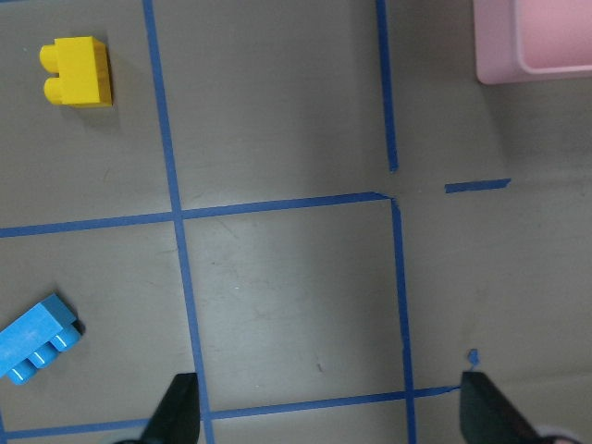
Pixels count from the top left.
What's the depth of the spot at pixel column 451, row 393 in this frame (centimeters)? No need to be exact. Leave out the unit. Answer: 51
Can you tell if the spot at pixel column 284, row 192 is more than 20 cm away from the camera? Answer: yes
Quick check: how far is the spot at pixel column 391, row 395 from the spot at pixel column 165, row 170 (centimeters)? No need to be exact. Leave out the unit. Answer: 37
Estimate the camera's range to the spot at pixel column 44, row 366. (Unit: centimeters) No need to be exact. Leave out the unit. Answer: 46
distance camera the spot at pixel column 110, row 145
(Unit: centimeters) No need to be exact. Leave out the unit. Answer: 46
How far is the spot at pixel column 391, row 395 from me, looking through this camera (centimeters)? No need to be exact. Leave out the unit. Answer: 51
